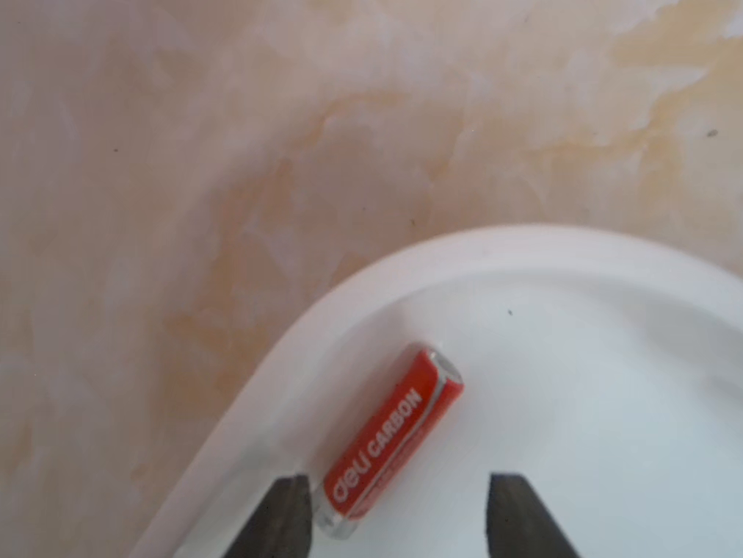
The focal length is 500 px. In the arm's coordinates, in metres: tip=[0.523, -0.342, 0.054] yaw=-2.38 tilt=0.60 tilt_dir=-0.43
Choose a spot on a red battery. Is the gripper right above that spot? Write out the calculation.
Red battery: at (410, 413)
Spot straight below the gripper: (423, 450)
Gap right in the picture: about -0.002 m
Gap up in the picture: about 0.009 m
Picture right, in the arm's axes = (cos(yaw), sin(yaw)) = (cos(-2.38), sin(-2.38)) = (-0.724, -0.690)
Picture up, in the arm's axes = (-sin(yaw), cos(yaw)) = (0.690, -0.724)
Move = gap right * picture right + gap up * picture up = -0.002 * (-0.724, -0.690) + 0.009 * (0.690, -0.724) = (0.008, -0.005) m
Target = tip + move = (0.523, -0.342) + (0.008, -0.005) = (0.531, -0.347) m
Length of the move = sqrt(0.008^2 + (-0.005)^2) = 0.009 m
Lined up (within 0.02 m)? 0.009 < 0.02, so yes
